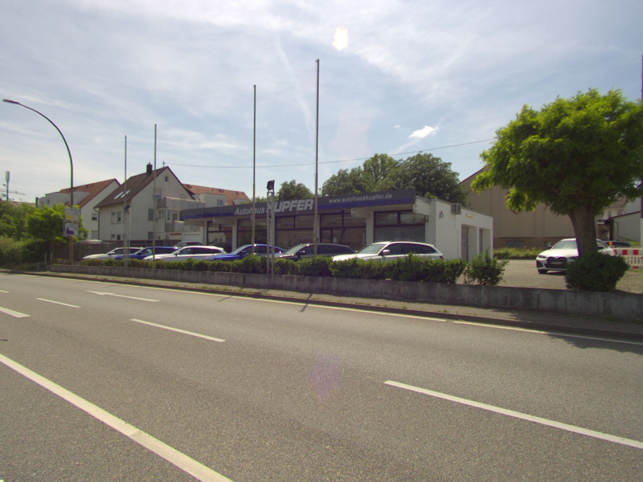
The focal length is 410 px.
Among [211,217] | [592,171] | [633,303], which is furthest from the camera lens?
[211,217]

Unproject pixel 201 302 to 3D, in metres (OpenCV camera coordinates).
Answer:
(-3.31, 1.64, 11.13)

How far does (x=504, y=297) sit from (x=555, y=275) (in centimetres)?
950

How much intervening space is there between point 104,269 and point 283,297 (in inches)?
557

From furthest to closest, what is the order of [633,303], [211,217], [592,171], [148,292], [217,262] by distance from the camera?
1. [211,217]
2. [217,262]
3. [148,292]
4. [592,171]
5. [633,303]

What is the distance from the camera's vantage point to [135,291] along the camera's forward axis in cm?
1430

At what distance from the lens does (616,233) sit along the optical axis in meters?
51.2

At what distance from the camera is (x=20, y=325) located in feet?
25.1

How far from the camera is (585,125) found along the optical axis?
7.80m

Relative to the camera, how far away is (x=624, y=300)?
7646 mm

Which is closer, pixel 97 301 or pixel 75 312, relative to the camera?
pixel 75 312

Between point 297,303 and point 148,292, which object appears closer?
point 297,303

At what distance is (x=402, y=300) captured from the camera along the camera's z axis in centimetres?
1043

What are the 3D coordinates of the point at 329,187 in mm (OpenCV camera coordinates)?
(971, -6584, 52843)

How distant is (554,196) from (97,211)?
7017 cm

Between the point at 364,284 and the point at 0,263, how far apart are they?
36262 mm

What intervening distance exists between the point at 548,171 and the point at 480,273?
243 cm

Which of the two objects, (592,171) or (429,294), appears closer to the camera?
(592,171)

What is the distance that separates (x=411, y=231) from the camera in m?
28.1

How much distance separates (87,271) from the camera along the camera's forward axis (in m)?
22.0

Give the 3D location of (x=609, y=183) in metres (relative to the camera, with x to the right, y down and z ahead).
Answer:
(5.33, -1.03, 8.13)

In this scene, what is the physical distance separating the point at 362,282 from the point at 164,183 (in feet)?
152

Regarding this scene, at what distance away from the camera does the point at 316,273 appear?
40.5 ft
